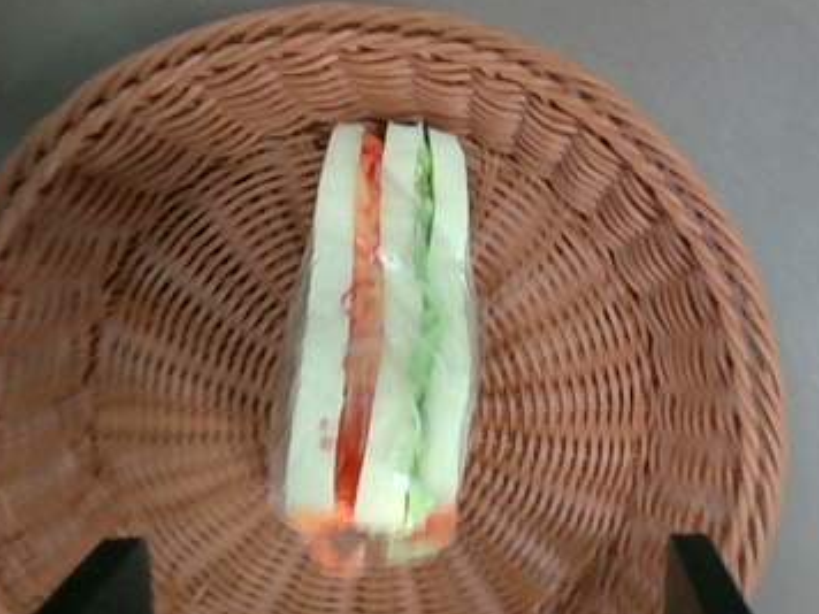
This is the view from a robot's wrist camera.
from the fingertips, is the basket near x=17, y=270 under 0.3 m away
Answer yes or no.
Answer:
Yes.
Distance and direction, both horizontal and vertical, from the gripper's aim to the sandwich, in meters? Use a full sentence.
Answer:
To center the sandwich on the tool axis, the gripper moves 0.029 m to the left and 0.011 m up.
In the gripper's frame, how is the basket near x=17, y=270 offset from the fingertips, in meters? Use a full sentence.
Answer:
The hand-frame displacement from the fingertips to the basket near x=17, y=270 is 0.161 m to the left, 0.025 m up and 0.145 m forward.
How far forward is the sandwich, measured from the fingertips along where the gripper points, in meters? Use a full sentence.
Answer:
The remaining forward travel before the fingers are even with the sandwich is 0.091 m.
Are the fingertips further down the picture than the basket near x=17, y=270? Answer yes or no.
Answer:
Yes.
